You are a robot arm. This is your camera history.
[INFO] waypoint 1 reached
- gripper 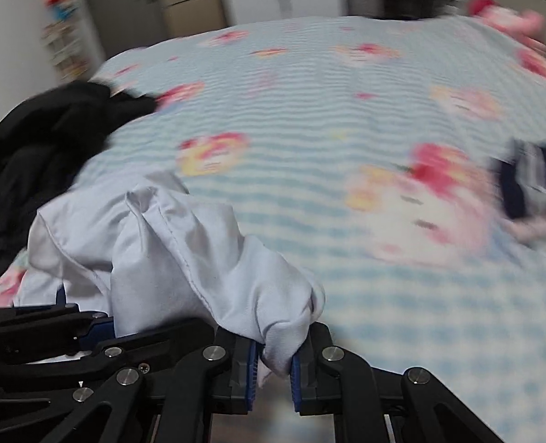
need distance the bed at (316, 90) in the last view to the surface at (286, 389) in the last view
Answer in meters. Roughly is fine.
0.50 m
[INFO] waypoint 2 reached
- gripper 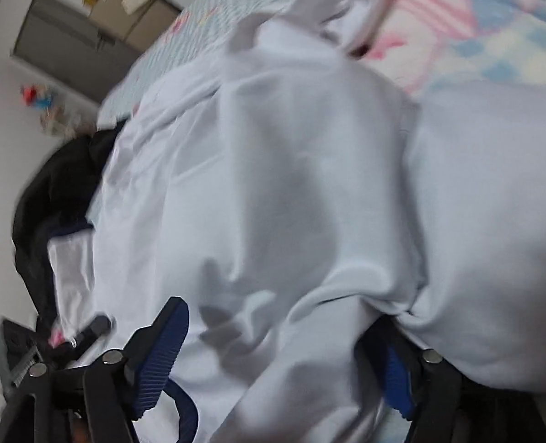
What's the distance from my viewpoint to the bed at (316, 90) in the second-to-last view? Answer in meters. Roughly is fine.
0.50 m
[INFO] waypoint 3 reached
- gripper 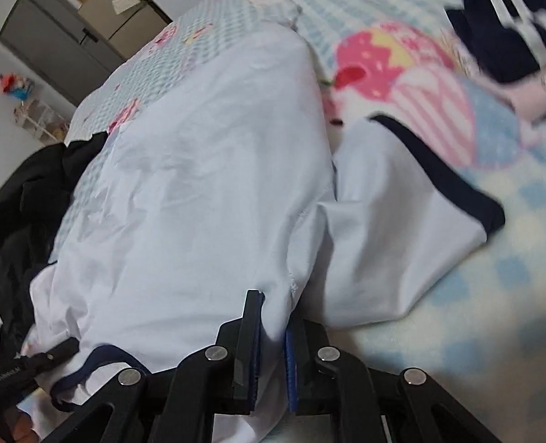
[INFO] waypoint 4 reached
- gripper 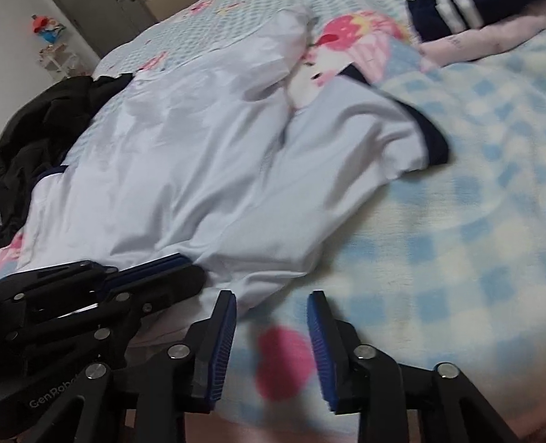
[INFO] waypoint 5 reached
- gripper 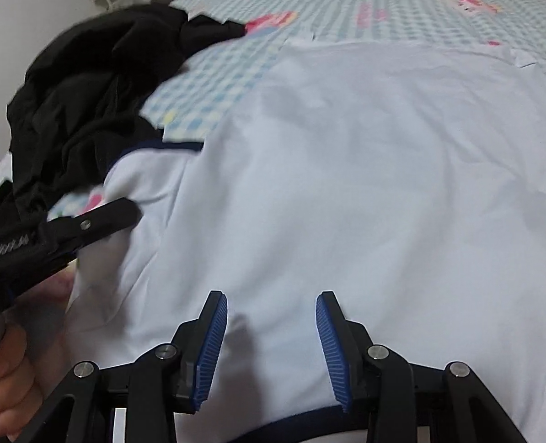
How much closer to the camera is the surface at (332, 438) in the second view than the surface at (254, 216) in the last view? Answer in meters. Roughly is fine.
0.10 m
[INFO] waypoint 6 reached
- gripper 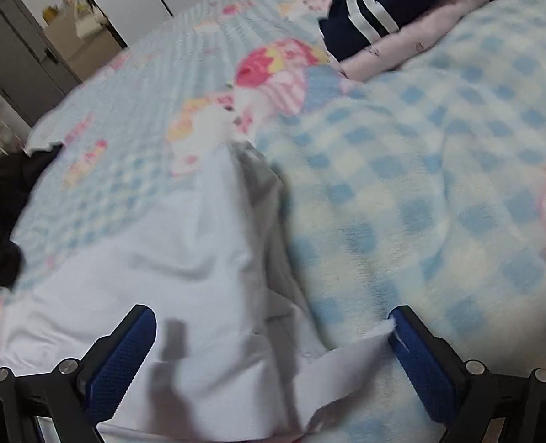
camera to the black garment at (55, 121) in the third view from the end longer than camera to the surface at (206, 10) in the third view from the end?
No
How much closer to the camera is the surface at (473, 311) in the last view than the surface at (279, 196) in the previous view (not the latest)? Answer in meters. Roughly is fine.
0.08 m
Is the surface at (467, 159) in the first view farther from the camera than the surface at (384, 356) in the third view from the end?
Yes
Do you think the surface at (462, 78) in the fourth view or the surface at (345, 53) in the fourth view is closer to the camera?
The surface at (462, 78) in the fourth view
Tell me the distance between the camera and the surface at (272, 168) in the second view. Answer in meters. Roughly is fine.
0.09 m
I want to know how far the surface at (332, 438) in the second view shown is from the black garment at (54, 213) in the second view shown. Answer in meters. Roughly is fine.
0.65 m
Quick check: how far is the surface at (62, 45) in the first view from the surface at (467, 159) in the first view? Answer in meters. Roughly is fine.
2.90 m
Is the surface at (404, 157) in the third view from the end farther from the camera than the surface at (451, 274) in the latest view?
Yes
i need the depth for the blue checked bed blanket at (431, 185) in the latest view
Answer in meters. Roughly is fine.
0.12 m
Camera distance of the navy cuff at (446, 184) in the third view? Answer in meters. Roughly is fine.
0.10 m
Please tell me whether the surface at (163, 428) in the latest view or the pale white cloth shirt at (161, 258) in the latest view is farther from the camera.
The pale white cloth shirt at (161, 258) in the latest view
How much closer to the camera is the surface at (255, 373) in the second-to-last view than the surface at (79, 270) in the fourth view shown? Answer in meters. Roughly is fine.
0.02 m
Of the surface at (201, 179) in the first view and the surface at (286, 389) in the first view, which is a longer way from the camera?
The surface at (201, 179) in the first view
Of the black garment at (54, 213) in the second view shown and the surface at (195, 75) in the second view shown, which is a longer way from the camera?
The black garment at (54, 213) in the second view shown
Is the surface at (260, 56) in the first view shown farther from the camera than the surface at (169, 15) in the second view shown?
No
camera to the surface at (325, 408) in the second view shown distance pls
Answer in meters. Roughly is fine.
0.07 m
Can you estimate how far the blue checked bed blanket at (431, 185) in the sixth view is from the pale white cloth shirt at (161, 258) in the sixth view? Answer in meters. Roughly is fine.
0.14 m
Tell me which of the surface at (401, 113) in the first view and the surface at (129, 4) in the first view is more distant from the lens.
The surface at (129, 4) in the first view
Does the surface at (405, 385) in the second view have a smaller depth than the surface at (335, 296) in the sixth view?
Yes
